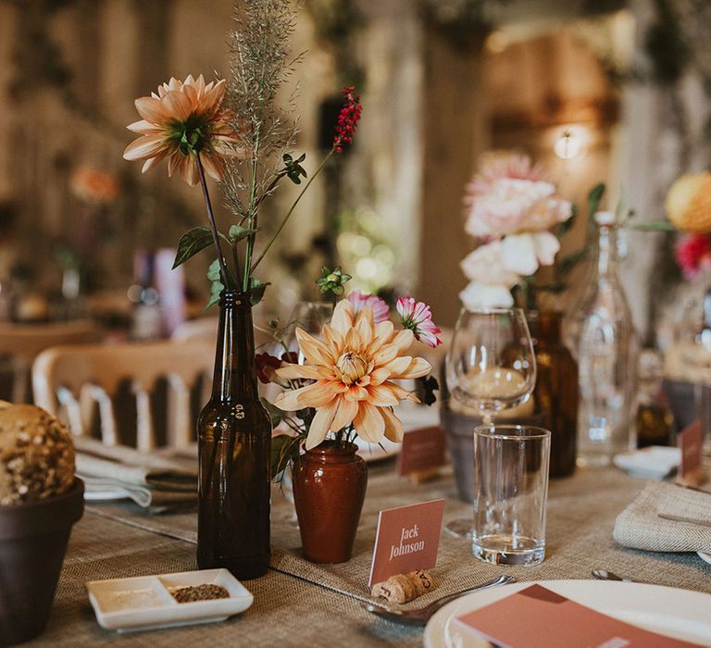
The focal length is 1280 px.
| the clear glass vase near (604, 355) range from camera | 153.6 centimetres |
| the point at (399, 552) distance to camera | 99.1 centimetres |
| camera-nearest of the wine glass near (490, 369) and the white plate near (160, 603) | the white plate |
